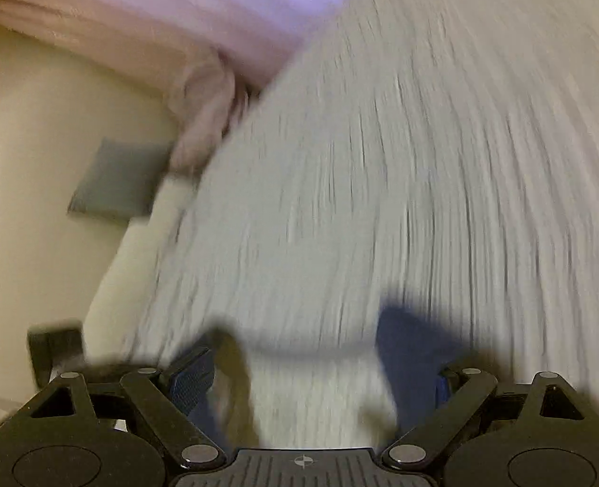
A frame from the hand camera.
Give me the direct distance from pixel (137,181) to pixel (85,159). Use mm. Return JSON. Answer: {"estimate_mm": 351}
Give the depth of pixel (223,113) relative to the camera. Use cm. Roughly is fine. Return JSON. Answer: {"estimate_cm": 147}
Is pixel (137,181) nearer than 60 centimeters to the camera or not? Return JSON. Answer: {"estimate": false}
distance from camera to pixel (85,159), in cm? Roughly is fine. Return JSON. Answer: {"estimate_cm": 149}
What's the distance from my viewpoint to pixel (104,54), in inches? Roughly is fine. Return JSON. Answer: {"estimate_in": 58}
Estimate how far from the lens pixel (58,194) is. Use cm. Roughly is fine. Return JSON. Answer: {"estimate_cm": 136}
